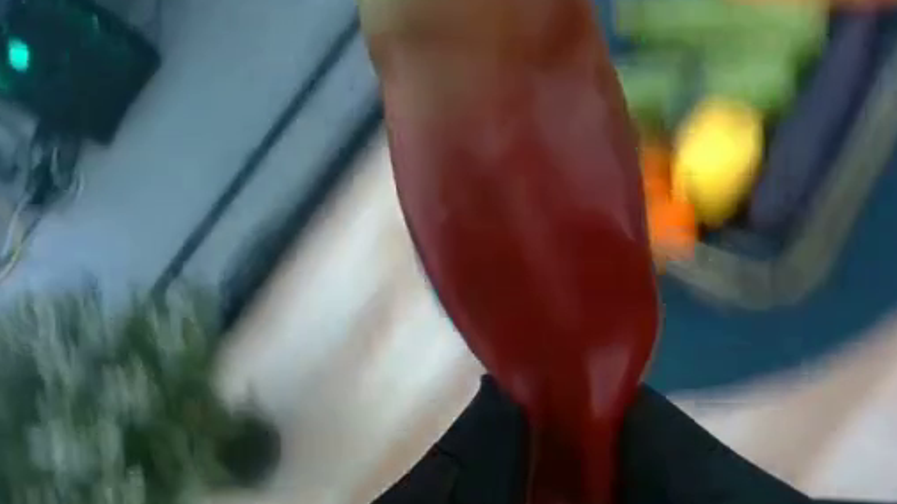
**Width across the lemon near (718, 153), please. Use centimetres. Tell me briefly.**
The true width of the lemon near (718, 153) is 4.4 centimeters.

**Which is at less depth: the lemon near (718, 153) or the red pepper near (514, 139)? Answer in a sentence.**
Out of the lemon near (718, 153) and the red pepper near (514, 139), closest to the camera is the red pepper.

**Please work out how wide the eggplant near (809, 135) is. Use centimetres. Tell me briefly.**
Edge to edge, the eggplant near (809, 135) spans 3.0 centimeters.

